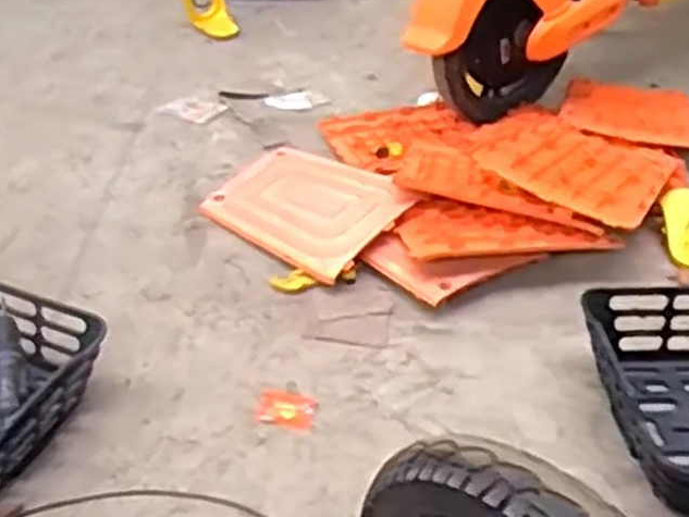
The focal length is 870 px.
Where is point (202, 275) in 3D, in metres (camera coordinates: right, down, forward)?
(-0.227, 0.027, 1.379)

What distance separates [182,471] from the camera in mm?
1108

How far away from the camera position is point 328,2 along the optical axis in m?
2.39

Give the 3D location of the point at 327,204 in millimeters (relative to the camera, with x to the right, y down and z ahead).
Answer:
(-32, -92, 1469)

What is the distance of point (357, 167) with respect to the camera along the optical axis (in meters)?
1.58

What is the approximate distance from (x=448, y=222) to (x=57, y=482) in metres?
0.71

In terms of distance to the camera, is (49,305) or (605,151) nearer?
(49,305)

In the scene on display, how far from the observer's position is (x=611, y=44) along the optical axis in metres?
2.20

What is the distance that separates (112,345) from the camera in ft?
4.07

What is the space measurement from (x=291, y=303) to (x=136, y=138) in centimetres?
60.0

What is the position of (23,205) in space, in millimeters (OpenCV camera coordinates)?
(-598, -99, 1564)

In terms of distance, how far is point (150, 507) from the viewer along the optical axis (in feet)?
3.39

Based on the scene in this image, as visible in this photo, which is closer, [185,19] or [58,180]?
[58,180]

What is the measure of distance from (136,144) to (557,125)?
0.82m

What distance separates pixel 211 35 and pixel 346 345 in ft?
3.68

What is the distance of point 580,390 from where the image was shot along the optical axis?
1238 mm

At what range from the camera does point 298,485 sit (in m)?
1.11

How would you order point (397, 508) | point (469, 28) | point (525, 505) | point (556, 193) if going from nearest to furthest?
point (525, 505) → point (397, 508) → point (556, 193) → point (469, 28)

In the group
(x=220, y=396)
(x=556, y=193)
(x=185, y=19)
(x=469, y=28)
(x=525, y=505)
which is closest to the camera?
(x=525, y=505)

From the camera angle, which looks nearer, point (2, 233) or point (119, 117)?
point (2, 233)

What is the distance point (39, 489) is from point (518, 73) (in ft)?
4.04

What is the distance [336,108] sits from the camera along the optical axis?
1.83m

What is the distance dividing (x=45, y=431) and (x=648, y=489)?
72.7 cm
